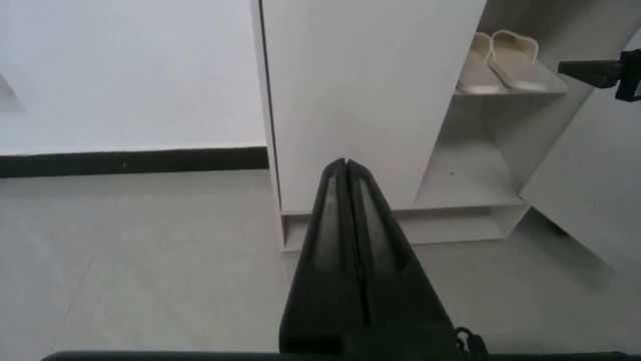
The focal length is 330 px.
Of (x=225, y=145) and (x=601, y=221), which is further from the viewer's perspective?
(x=225, y=145)

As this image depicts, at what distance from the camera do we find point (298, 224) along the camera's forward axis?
0.563m

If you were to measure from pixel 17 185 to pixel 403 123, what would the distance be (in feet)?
2.348

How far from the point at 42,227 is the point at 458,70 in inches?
27.16

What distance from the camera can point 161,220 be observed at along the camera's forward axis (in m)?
0.578

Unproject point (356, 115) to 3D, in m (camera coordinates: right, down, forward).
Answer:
(0.041, -0.071, 0.347)

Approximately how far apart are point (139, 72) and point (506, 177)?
0.601 m

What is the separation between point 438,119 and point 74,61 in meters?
0.528

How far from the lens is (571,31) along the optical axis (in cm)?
40.2

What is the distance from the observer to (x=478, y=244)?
575mm

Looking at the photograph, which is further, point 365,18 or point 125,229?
point 125,229

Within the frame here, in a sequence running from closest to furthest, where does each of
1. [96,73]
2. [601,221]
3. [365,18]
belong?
[365,18], [601,221], [96,73]

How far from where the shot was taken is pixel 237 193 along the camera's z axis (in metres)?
0.618

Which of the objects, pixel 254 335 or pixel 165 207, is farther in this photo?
pixel 165 207

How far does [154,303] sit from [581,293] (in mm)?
673

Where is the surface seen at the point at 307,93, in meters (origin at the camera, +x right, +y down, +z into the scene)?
(-0.009, -0.088, 0.324)

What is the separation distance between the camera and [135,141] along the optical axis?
593mm

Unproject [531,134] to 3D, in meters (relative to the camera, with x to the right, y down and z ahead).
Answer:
(0.314, -0.070, 0.475)

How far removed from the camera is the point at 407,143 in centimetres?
38.2

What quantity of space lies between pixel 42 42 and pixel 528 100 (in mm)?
714

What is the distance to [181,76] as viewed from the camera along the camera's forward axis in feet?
1.699

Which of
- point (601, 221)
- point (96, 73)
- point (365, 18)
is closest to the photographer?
point (365, 18)

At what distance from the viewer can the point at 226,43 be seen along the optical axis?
48.7 centimetres
